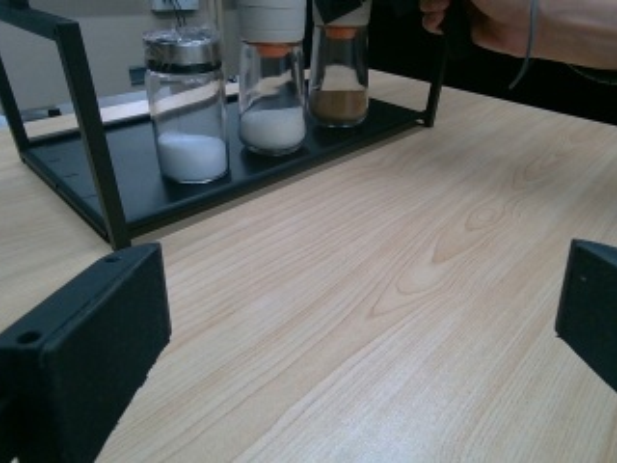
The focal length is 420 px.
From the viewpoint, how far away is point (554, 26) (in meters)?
0.340

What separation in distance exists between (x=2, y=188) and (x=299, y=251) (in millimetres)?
264

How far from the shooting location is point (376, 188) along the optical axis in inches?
14.91

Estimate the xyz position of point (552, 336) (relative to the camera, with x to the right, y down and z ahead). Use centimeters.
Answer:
(13.6, 5.8, 22.8)

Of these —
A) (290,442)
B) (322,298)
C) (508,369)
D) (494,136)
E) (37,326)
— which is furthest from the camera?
(494,136)

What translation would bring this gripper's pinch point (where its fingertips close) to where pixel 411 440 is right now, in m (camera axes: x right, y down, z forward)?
(0.031, 0.081, 0.062)

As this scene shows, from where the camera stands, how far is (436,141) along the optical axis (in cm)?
48.4

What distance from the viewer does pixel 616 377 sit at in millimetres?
83

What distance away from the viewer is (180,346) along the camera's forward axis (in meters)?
0.216

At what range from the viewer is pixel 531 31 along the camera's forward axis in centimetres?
34.9

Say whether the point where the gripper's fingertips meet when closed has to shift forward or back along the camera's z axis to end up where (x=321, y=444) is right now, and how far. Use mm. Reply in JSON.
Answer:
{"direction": "forward", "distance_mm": 60}

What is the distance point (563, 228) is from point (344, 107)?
0.239 metres

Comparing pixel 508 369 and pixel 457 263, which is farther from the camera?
pixel 457 263

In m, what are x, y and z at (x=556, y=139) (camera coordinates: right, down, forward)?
(0.306, -0.113, 0.507)

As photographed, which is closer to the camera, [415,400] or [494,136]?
[415,400]

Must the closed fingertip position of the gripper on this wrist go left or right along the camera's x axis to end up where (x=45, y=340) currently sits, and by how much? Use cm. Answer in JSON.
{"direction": "left", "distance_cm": 4.8}

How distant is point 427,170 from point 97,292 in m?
0.385

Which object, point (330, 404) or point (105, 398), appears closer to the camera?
point (105, 398)

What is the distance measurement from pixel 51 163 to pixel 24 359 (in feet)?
1.238

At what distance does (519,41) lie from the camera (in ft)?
1.201

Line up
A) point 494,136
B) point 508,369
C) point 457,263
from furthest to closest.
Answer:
point 494,136 → point 457,263 → point 508,369

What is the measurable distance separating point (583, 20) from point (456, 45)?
0.108 metres

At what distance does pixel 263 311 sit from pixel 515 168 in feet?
1.062

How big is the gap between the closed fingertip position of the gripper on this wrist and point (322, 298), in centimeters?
14.1

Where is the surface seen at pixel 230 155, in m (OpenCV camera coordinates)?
(-0.073, -0.072, 0.399)

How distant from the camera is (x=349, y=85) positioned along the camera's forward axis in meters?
0.430

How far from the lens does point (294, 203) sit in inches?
13.70
